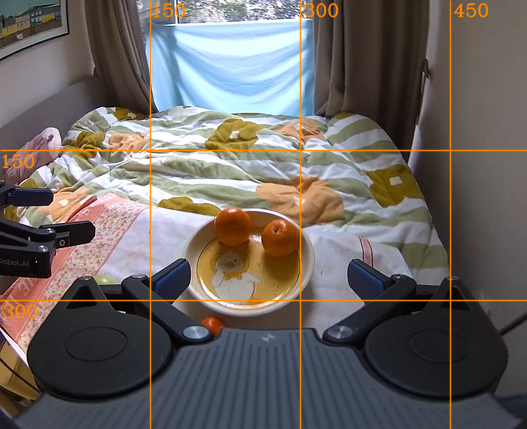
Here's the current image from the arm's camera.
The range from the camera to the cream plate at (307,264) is 0.35 metres.
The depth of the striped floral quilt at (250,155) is 0.94 metres.
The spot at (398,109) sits 1.17 metres from the camera.
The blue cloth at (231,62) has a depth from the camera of 1.39 metres.
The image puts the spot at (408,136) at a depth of 1.21 metres.
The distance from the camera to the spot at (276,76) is 1.40 metres.
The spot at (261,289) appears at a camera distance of 0.35 metres.
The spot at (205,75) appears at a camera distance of 1.46 metres.
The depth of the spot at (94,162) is 1.00 metres.
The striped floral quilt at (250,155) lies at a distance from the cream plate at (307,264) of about 0.66 metres.
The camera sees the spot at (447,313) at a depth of 0.05 metres.
